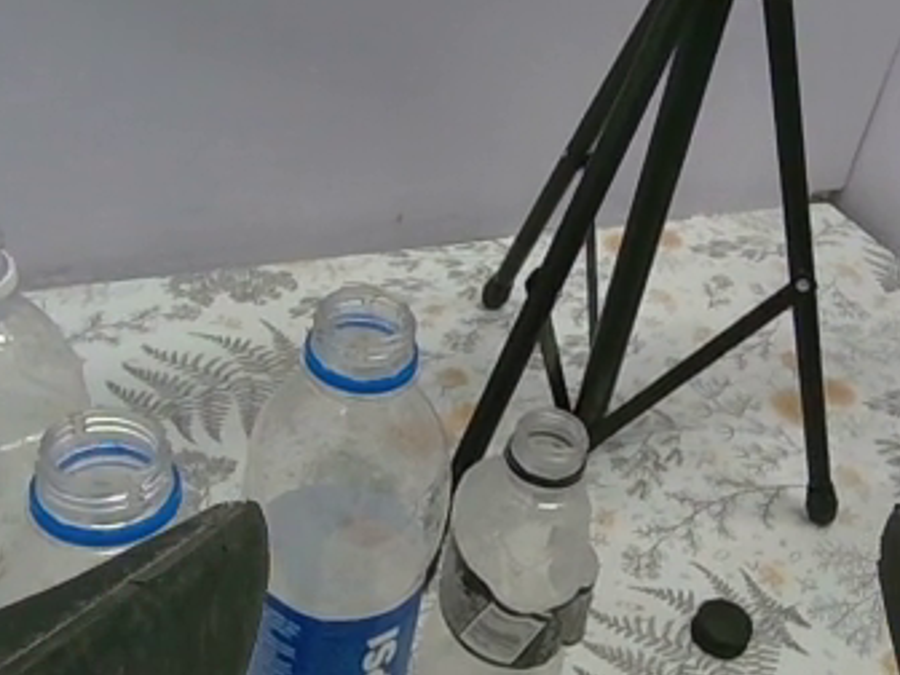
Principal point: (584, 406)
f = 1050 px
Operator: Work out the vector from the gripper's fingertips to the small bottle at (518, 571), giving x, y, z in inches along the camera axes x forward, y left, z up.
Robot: [9.7, 0.9, -1.7]
